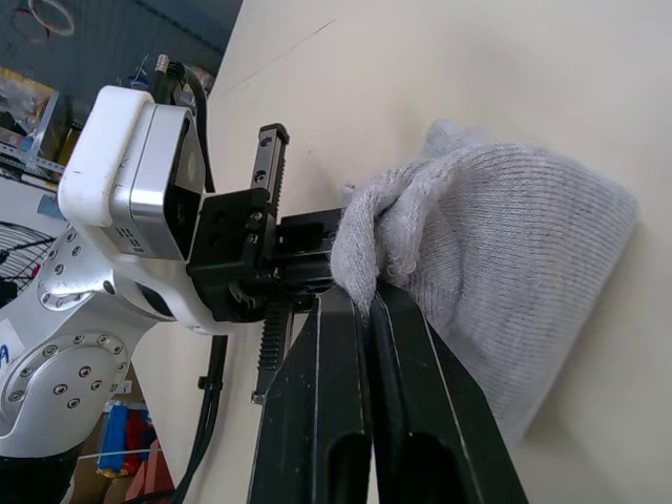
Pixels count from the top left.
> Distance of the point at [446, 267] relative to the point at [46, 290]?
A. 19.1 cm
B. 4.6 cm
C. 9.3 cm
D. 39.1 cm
A
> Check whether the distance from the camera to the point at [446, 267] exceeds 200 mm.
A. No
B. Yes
A
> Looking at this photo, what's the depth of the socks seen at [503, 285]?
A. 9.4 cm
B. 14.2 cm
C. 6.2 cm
A
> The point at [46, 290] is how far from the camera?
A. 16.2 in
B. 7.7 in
B
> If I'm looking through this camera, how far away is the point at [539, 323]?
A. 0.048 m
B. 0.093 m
B
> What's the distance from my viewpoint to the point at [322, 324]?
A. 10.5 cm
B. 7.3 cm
B
